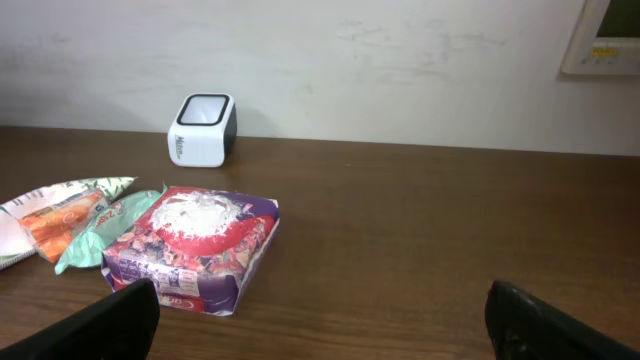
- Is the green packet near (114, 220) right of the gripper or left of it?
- To bring the tool in line with the green packet near (114, 220), nudge it left.
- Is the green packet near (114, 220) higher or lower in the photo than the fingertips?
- In the photo, the green packet near (114, 220) appears higher than the fingertips.
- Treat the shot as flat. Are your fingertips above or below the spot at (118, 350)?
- In the shot, the fingertips are above the spot at (118, 350).
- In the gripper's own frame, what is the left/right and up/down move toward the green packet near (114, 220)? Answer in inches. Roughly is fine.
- The in-plane displacement from the gripper axis to the green packet near (114, 220) amounts to 8 in left and 4 in down.
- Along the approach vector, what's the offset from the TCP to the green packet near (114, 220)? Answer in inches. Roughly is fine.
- Moving straight along its axis, the tool tip reaches the level of the green packet near (114, 220) after 8 in.
